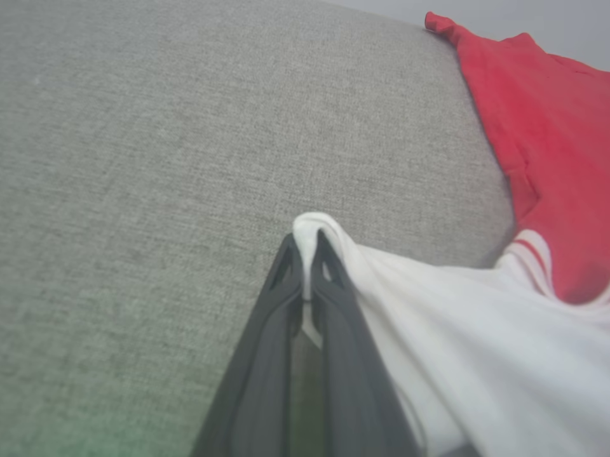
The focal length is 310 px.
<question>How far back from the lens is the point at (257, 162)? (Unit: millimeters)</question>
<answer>approx. 124 mm</answer>
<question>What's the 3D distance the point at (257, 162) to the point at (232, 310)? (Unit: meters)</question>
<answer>approx. 0.059 m</answer>
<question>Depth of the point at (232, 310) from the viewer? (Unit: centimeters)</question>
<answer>approx. 9.5 cm</answer>
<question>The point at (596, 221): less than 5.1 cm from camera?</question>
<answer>no</answer>
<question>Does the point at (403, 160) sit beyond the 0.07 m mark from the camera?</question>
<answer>yes</answer>
